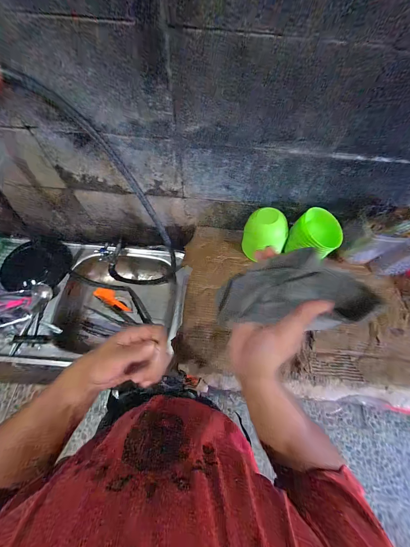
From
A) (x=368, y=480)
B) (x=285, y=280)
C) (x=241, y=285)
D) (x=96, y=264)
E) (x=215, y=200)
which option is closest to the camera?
(x=285, y=280)

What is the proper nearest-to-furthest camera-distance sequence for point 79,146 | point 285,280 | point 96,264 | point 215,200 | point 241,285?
point 285,280
point 241,285
point 79,146
point 215,200
point 96,264

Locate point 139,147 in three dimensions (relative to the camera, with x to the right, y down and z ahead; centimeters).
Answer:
(-13.7, -26.1, 44.1)

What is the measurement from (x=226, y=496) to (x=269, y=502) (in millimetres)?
65

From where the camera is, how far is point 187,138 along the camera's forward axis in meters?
0.418

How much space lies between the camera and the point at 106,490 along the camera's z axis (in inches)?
12.18

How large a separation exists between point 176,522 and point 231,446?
0.124 meters

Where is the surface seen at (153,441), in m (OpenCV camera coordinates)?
(-0.089, 0.289, 0.365)

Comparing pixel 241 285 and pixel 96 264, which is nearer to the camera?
pixel 241 285

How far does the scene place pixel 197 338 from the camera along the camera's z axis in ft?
1.588

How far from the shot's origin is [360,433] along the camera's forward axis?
1204 millimetres

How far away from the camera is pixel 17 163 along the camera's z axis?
0.487 m

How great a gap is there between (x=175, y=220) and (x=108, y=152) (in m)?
0.234

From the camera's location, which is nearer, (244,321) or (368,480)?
(244,321)

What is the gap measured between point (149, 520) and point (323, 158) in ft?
2.271

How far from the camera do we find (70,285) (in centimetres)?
72.3

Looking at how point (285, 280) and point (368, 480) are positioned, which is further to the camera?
point (368, 480)

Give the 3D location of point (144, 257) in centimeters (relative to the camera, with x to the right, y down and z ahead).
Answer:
(-22.6, -6.2, 79.6)

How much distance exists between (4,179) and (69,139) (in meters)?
0.225

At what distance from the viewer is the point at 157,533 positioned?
300mm

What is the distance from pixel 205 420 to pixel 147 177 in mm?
536

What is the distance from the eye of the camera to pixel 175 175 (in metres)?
0.497

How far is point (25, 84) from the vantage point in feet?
1.128
